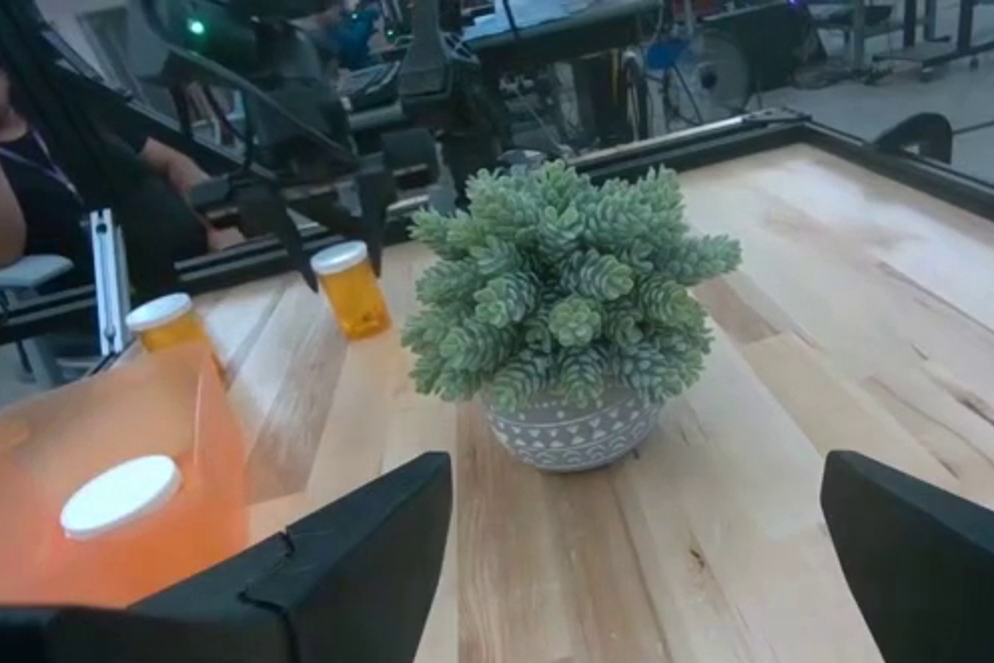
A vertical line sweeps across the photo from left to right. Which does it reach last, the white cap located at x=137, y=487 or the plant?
the plant

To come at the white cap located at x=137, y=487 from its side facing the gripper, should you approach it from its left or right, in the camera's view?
right

